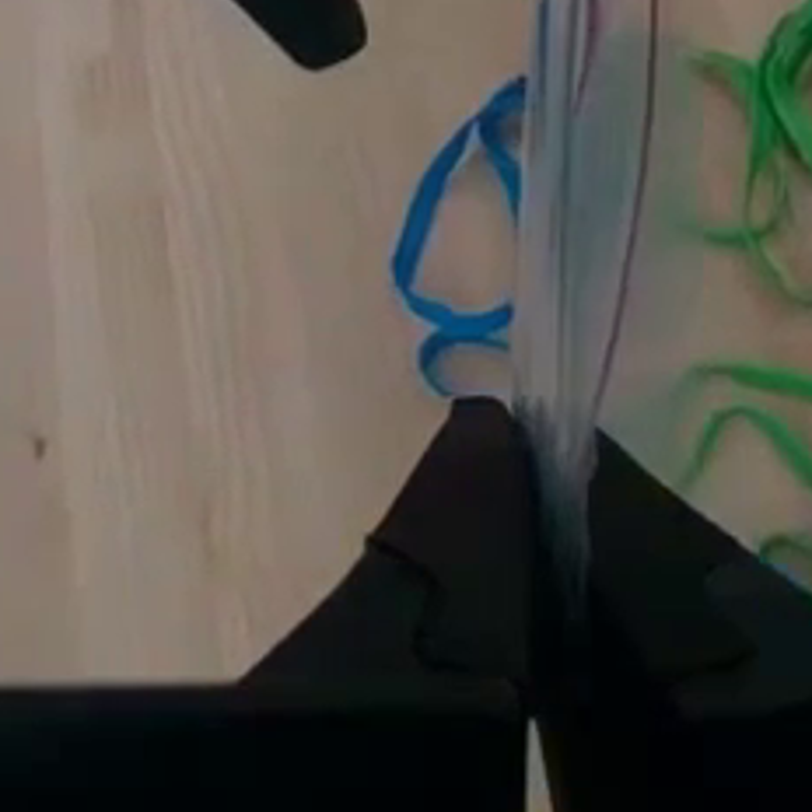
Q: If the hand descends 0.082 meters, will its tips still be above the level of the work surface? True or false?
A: True
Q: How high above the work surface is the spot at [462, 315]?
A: 0.000 meters
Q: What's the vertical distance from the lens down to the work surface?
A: 0.273 meters
